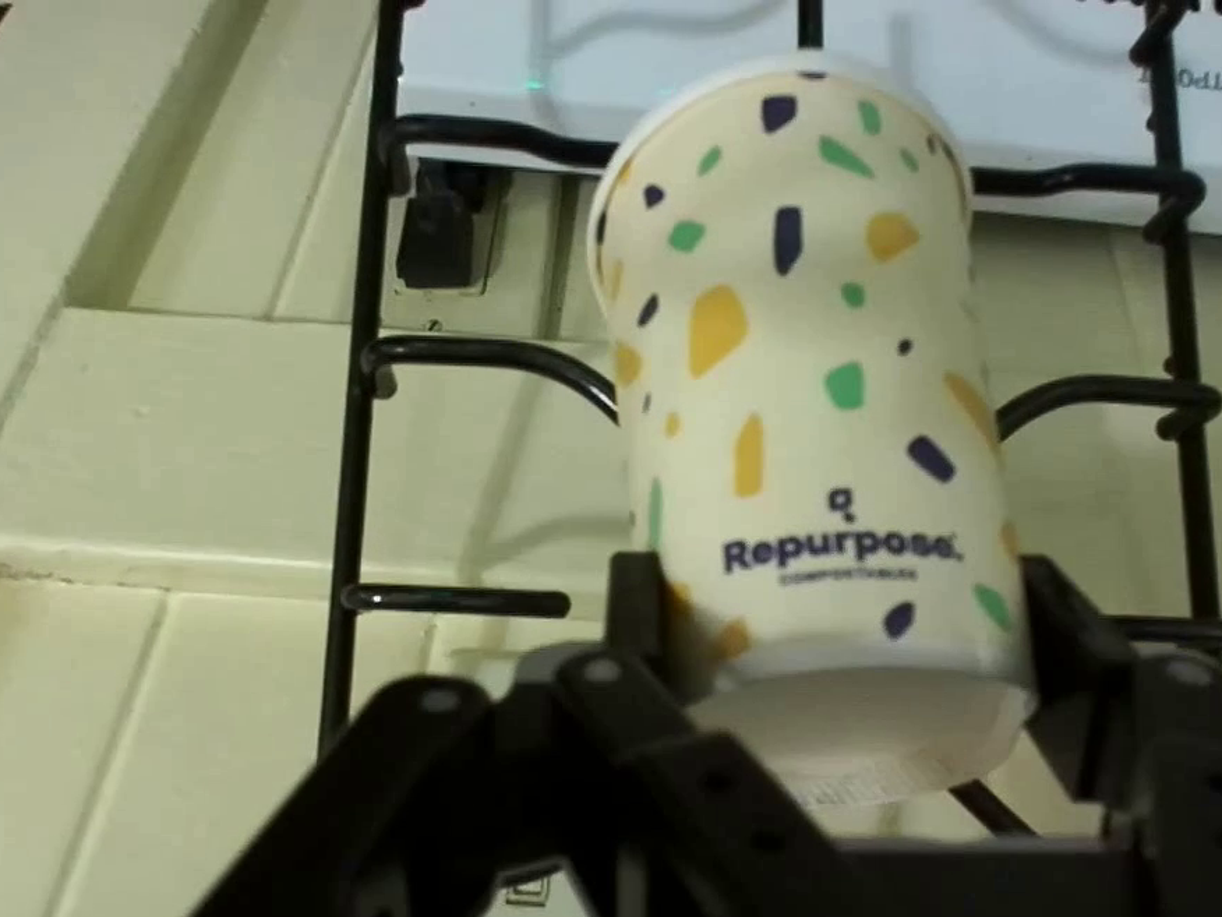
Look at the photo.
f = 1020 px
Estimate the actual length of the upside-down cup at (809, 363). Measure in millimetres. Format: JSON
=> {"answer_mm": 130}
Set the gripper width for the upside-down cup at (809, 363): how wide is it (millimetres)? Format: JSON
=> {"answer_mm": 58}
hey which is further back, the upside-down cup at (809, 363) or the black grate at (352, 461)
Format: JSON
=> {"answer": "black grate"}
